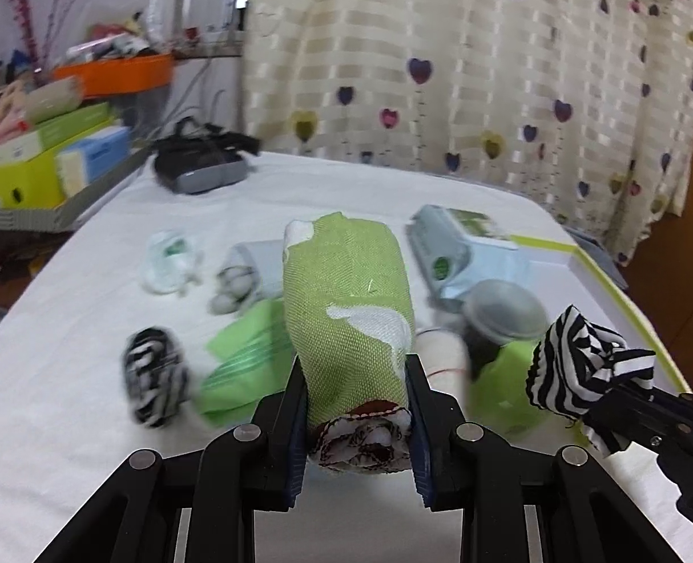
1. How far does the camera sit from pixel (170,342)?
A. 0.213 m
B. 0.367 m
A
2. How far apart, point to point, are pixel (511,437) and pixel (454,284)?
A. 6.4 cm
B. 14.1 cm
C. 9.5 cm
B
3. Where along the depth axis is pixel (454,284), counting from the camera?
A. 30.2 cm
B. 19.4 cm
A
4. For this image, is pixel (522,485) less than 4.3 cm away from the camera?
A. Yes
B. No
B
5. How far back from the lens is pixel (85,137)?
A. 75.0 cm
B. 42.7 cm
B
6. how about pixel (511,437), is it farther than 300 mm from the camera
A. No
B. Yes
A
